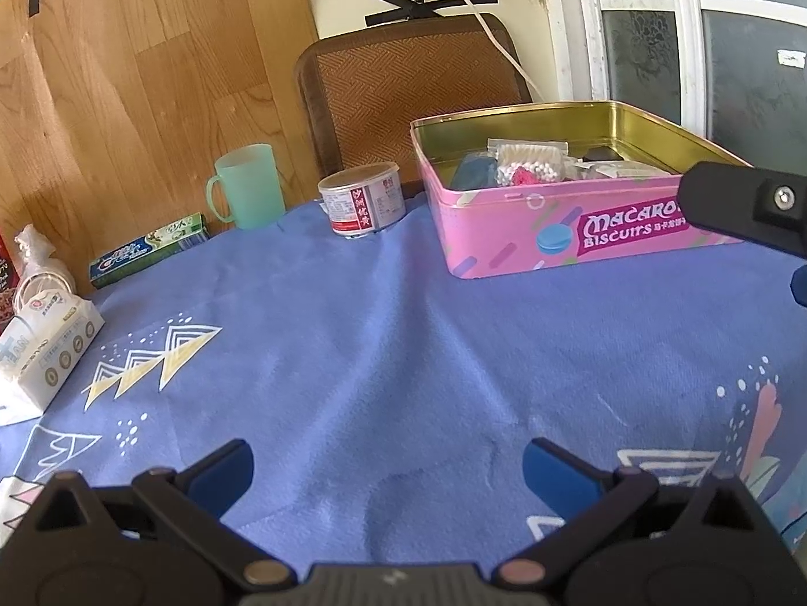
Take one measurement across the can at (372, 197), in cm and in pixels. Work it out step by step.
True size: about 8.4 cm
Edge pixels: (323, 210), (401, 190)
Size in pixels = sqrt((401 - 323)^2 + (210 - 190)^2) = 81 px
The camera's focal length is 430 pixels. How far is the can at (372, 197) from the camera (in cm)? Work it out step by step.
Depth = focal length * true size / size in pixels = 430 * 8.4 / 81 = 44.6 cm
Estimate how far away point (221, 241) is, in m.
0.534
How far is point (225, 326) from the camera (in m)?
0.345
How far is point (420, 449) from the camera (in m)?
0.214
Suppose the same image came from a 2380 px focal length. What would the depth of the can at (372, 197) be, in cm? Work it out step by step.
Depth = focal length * true size / size in pixels = 2380 * 8.4 / 81 = 246.8 cm
